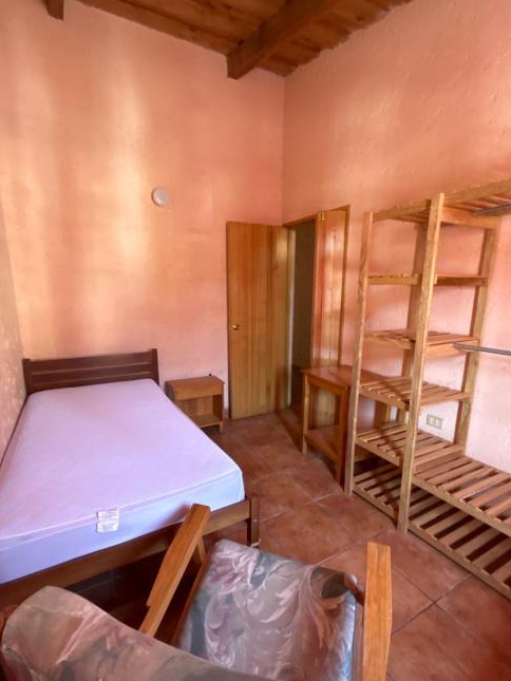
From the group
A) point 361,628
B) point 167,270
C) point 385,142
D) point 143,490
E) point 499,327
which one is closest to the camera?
point 361,628

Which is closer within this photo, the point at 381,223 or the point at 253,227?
the point at 381,223

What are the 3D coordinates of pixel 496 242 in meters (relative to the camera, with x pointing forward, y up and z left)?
(2.04, 0.54, -1.35)

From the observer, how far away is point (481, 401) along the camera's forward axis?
216cm

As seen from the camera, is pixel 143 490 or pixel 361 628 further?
pixel 143 490

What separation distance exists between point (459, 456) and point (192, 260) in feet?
8.74

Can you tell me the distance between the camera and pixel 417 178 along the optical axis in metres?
2.46

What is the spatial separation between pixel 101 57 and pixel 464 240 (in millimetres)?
2935

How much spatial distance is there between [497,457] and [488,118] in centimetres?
192

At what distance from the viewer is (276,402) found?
3920 millimetres

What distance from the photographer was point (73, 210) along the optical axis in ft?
9.25

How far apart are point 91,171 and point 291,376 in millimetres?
2703

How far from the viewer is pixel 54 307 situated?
2.81 meters

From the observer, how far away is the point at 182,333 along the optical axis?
340cm

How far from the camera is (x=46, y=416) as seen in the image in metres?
2.13

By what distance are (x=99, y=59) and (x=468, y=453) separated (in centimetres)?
385

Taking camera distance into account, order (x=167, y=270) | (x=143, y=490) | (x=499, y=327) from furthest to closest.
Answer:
1. (x=167, y=270)
2. (x=499, y=327)
3. (x=143, y=490)

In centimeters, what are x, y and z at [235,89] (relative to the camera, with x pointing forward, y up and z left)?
(343, 231, 18)

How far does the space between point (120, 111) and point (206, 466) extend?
287 cm

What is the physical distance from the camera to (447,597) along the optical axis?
5.15ft

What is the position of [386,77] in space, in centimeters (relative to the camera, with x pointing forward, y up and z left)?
(261, 183, -92)

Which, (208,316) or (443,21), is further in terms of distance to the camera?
(208,316)

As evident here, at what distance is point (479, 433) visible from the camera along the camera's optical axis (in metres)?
2.18
